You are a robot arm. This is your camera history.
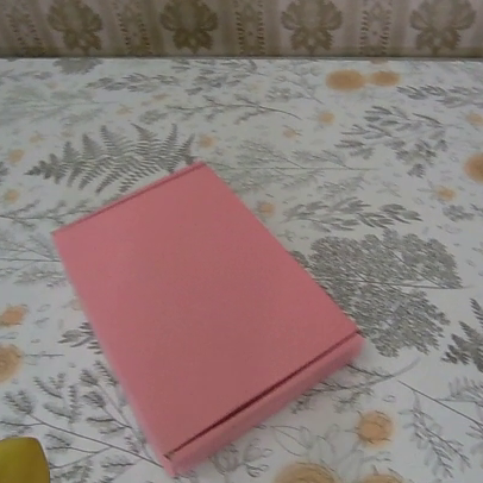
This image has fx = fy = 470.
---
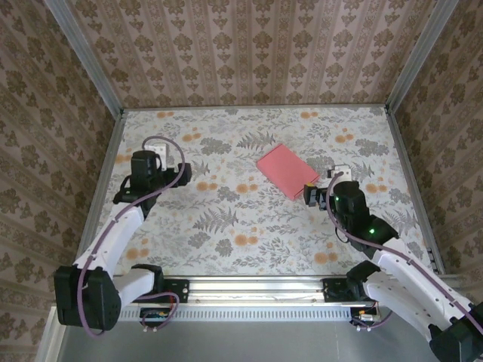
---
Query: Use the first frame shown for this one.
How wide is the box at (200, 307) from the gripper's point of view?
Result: about 5 in
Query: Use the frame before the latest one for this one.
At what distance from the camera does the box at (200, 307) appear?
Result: about 12 in
